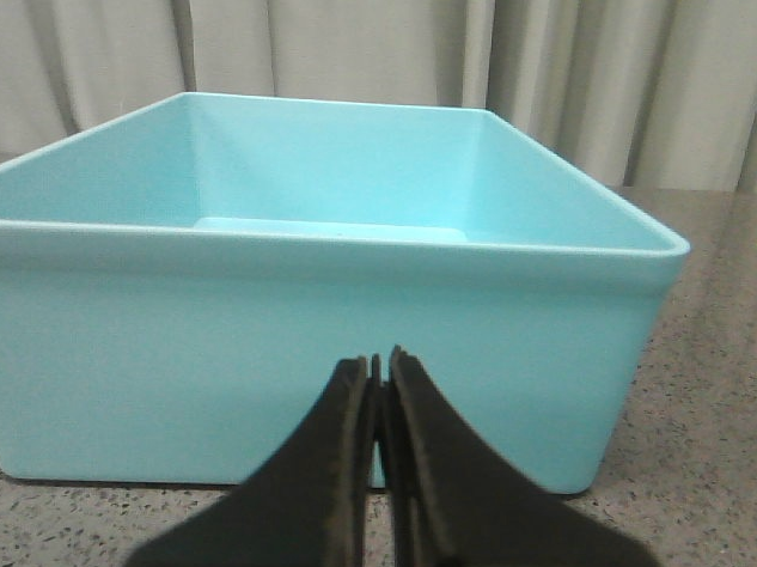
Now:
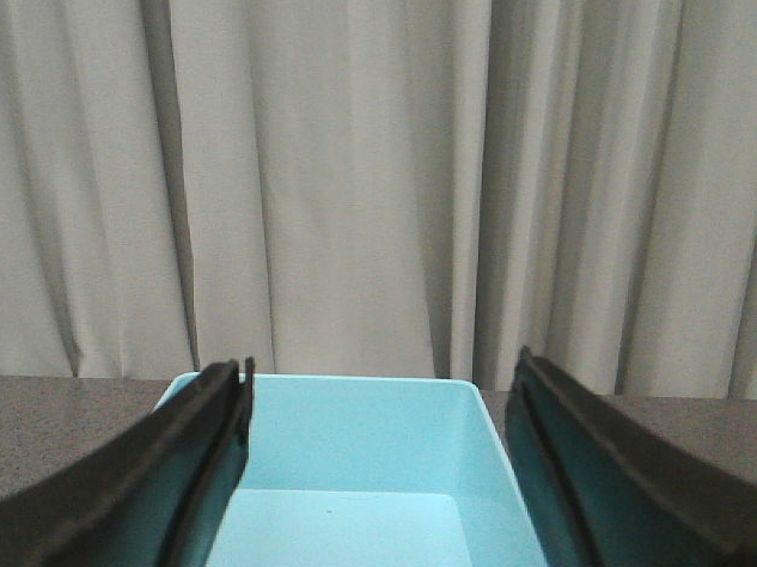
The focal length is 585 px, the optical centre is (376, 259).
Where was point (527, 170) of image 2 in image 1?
out of view
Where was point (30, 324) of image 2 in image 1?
[25, 93]
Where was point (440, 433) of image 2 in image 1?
[451, 164]
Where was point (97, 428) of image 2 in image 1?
hidden
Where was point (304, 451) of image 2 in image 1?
[312, 181]
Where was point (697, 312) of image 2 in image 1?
[718, 95]
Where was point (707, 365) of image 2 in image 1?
[722, 153]
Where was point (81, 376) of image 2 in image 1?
hidden
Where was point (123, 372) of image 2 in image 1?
hidden
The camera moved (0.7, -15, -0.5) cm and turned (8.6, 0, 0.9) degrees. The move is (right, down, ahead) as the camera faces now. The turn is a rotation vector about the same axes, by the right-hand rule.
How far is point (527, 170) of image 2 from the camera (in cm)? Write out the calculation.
Same point in image 1: out of view, so can't triangulate
Estimated depth: about 64.6 cm
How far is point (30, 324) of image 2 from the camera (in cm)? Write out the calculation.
Same point in image 1: (25, 93)
Lens distortion: small
Without the rotation = (25, 93) rotated by (-8.6, 0, -0.9) degrees = (34, 190)
Disparity in y = 190 - 324 = -134 px
Pixels from centre = 190 - 259 = -69 px
Depth = (focal length * move down - pixels from centre * move ahead) / disparity = (585 * (-15) - (-69) * (-0.5)) / (-134) = (-8775 - 34.5) / (-134) = -8809.5 / (-134) = 65.7 cm
